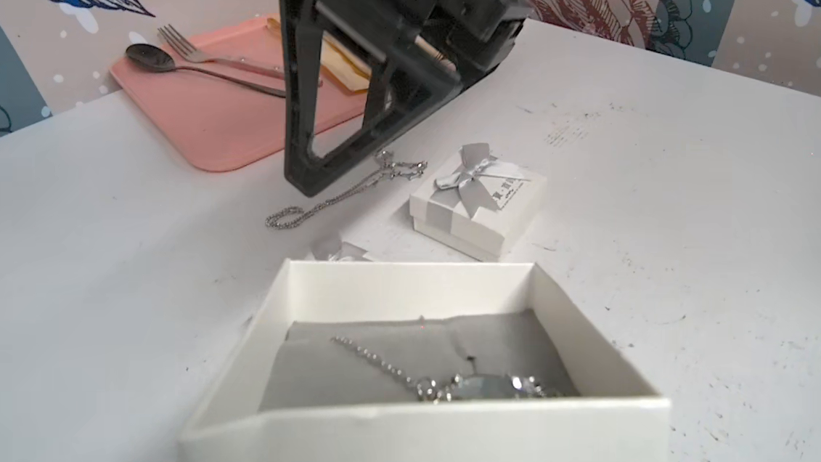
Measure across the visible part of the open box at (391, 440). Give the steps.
Physical size: about 6.9 cm
Edge pixels: (179, 460), (669, 416)
Size in the image = sqrt((669 - 179)^2 + (460 - 416)^2) = 492 px
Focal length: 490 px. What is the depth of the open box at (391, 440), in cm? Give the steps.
Distance = focal length * physical size / size in the image = 490 * 6.9 / 492 = 6.9 cm
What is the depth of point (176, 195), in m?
0.40
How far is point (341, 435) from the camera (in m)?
0.07
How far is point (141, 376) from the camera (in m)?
0.28
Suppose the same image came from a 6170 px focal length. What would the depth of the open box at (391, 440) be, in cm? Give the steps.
Distance = focal length * physical size / size in the image = 6170 * 6.9 / 492 = 86.5 cm
